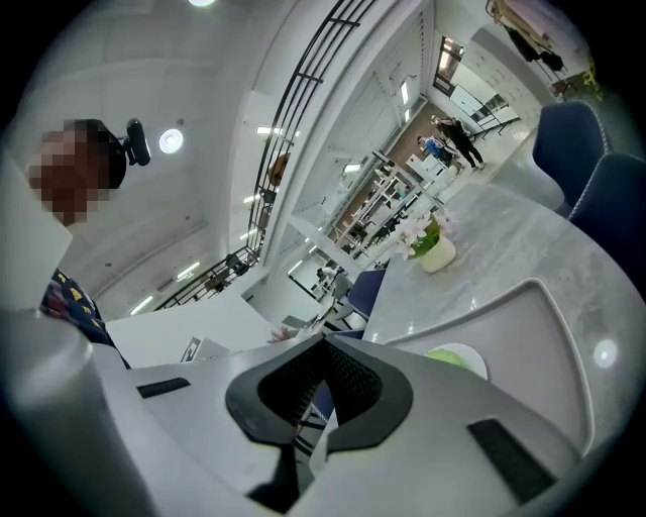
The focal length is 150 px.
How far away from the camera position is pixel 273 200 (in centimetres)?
358.7

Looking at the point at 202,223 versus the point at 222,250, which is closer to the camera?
the point at 202,223

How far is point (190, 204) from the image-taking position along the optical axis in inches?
150.67

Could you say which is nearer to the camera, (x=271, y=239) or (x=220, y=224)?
(x=271, y=239)

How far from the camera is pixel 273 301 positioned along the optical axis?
15.993 ft

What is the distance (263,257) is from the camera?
457.6 centimetres

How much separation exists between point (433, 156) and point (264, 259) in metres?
5.989

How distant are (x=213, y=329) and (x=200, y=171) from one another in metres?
4.392

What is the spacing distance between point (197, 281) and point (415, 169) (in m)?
7.701

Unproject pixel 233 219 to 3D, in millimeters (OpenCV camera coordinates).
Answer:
(-3239, -1481, 4961)

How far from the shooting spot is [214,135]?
267.9 centimetres

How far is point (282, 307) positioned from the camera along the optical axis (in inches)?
191.53

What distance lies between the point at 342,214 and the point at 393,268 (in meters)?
2.632

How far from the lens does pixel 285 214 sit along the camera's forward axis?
333.8cm

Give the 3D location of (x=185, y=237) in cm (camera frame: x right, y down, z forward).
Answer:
(-505.3, -82.9, 442.0)

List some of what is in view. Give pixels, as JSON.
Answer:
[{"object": "cabbage", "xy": [446, 353]}]

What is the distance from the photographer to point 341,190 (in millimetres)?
2664
